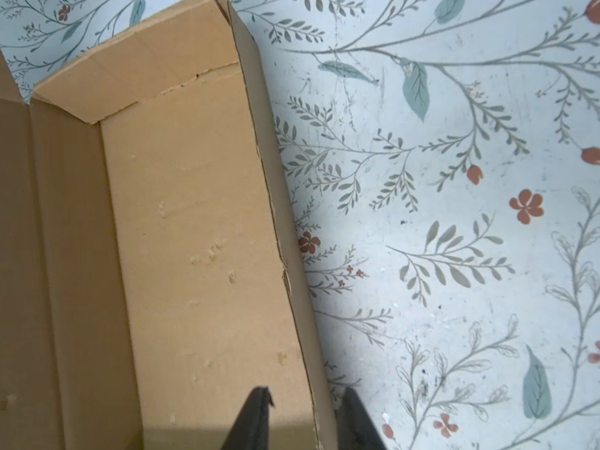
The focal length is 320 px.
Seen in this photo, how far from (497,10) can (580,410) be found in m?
0.21

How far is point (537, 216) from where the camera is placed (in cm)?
17.3

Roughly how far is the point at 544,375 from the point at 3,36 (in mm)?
536

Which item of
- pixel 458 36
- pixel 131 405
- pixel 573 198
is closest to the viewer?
pixel 573 198

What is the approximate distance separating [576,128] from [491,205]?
0.06 metres

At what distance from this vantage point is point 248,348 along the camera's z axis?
0.22 m

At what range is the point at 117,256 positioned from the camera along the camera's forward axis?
0.25 metres

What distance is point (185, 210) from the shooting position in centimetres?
23.9

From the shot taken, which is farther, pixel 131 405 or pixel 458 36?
pixel 131 405

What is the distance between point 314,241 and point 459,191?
93 mm

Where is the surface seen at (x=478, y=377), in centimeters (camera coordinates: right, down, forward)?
(10.0, 8.0, 17.8)

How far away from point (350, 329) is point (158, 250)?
15.2 cm

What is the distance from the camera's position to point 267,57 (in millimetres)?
233

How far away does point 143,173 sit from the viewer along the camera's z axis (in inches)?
9.85

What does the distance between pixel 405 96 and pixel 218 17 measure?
0.12 meters

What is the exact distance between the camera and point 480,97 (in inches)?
7.30

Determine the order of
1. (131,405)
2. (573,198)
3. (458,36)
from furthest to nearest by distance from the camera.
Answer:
(131,405), (458,36), (573,198)

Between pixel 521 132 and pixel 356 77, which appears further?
pixel 356 77

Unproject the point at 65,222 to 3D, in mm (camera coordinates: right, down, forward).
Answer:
(-158, -2, 216)

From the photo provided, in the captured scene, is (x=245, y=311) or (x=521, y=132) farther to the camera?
(x=245, y=311)

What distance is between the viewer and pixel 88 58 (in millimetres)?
204

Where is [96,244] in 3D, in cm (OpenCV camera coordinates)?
(-14.9, 1.3, 23.5)

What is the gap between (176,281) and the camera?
0.781 feet
